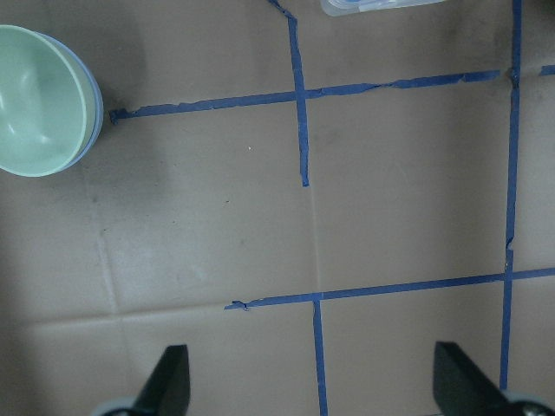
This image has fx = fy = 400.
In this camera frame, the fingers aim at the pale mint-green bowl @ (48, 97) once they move up.
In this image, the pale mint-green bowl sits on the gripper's left.
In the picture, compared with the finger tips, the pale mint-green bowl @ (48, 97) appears higher.
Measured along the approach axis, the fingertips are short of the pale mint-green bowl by 27.6 cm.
